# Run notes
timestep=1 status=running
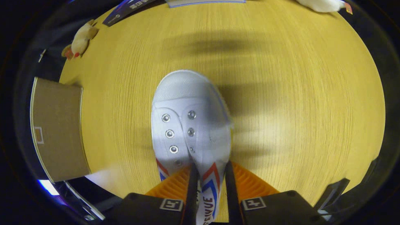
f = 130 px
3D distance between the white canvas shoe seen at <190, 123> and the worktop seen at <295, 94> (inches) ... 5.8
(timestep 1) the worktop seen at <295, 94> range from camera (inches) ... 5.9
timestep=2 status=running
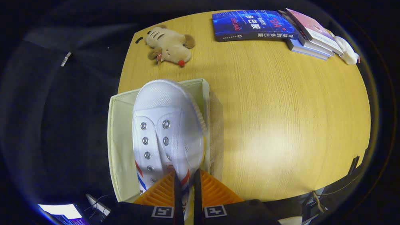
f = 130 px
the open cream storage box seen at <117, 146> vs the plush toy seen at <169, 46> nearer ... open cream storage box
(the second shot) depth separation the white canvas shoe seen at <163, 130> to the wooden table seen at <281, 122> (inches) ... 6.1
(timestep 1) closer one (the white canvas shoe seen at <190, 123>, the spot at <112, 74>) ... white canvas shoe seen at <190, 123>
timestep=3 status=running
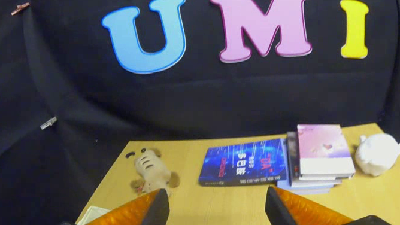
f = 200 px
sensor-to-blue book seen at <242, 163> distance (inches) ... 23.1
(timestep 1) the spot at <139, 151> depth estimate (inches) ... 8.0
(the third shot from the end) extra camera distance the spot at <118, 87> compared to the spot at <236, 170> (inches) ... 4.0
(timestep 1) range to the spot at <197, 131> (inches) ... 4.8
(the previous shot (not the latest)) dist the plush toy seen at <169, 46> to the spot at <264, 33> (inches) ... 11.5
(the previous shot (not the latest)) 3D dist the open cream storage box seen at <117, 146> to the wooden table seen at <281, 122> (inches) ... 15.3
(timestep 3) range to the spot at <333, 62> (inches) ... 23.9
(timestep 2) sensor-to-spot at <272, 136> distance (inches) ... 11.2
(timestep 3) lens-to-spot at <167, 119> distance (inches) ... 34.4
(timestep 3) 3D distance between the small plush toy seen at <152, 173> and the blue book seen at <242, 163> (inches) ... 11.5
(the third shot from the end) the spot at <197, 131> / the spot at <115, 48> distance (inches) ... 11.9
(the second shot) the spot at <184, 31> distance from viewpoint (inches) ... 16.5
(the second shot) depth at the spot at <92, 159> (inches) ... 23.2
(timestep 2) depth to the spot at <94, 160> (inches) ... 23.7
